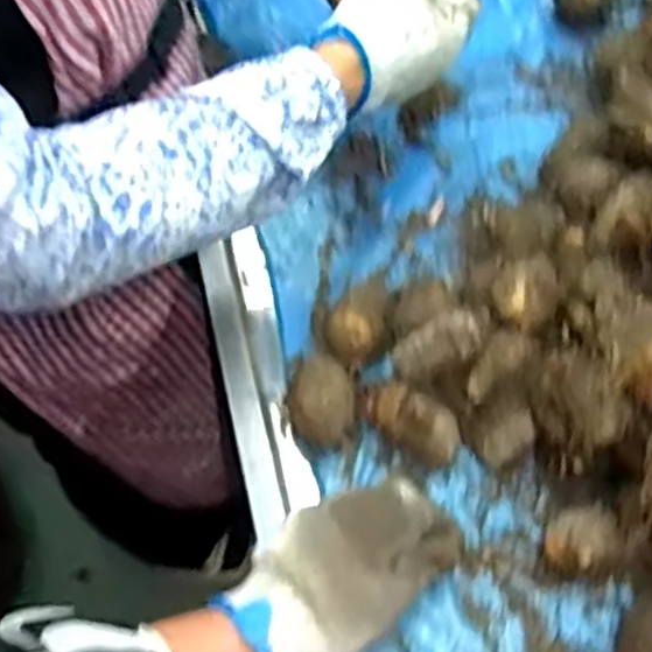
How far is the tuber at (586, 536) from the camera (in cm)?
52.8
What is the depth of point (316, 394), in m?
0.536
